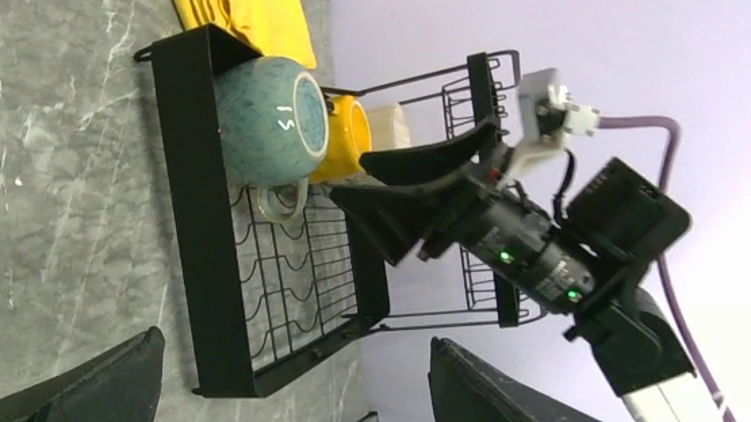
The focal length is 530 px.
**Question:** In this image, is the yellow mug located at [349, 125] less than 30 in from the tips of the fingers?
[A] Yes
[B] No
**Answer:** A

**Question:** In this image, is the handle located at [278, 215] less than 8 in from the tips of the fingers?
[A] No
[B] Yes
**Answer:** A

